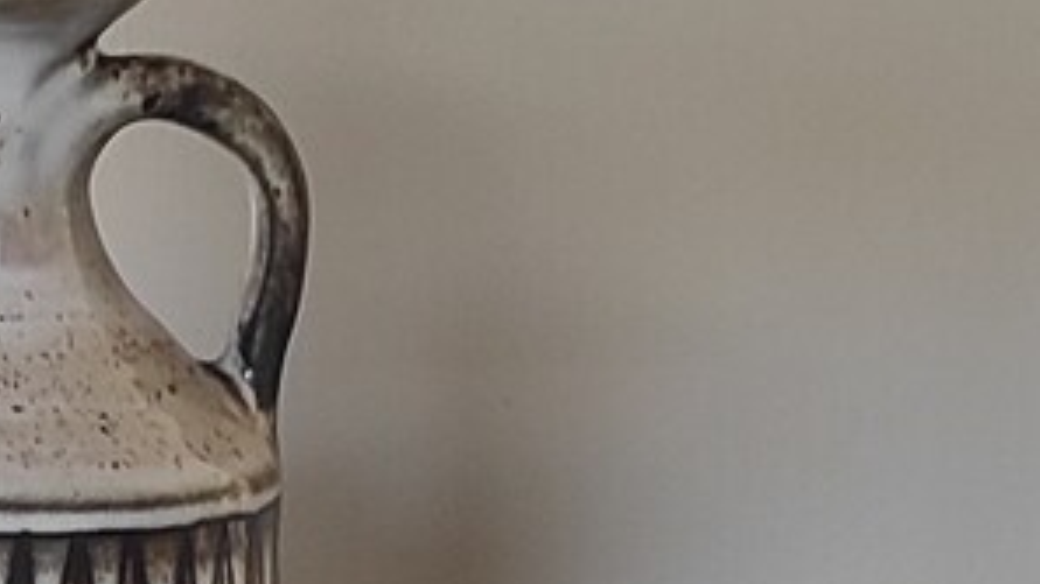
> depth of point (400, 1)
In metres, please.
The picture puts point (400, 1) at a depth of 1.17 m.
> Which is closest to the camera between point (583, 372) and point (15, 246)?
Checking point (583, 372) against point (15, 246), the one with less depth is point (15, 246).
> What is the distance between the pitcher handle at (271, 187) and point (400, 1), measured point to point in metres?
The direct distance between the pitcher handle at (271, 187) and point (400, 1) works out to 0.14 m.
